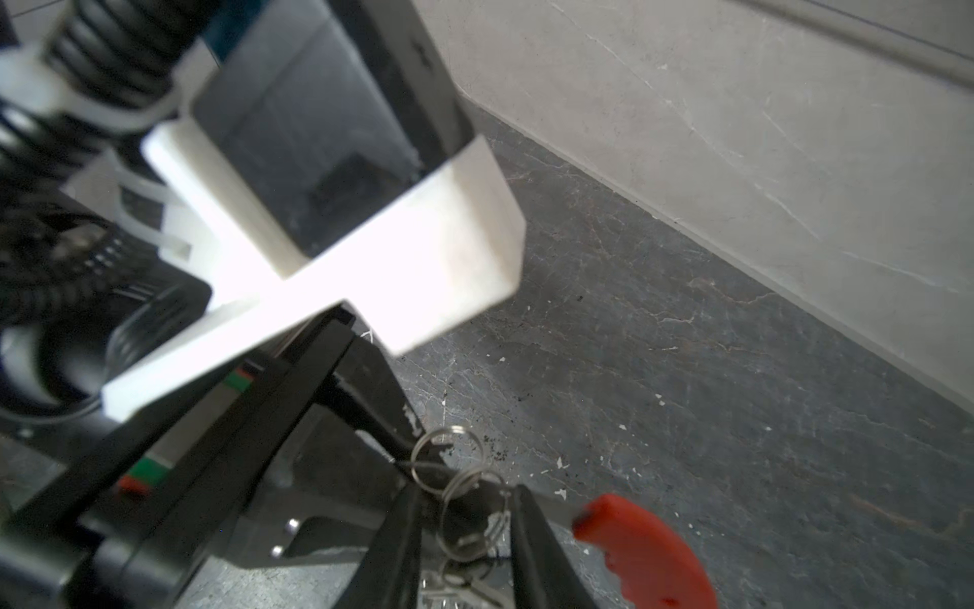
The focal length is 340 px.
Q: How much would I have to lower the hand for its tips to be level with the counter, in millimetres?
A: 255
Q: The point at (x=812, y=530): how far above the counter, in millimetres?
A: 0
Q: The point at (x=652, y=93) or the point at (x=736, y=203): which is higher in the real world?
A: point at (x=652, y=93)
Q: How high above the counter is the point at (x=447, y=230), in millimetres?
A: 324
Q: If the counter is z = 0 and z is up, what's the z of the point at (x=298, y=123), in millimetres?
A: 333
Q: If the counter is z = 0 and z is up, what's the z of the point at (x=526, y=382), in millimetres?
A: 0
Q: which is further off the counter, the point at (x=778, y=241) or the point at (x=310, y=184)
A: point at (x=310, y=184)
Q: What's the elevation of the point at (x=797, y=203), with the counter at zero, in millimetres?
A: 85
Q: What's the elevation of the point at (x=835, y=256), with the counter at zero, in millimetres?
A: 57
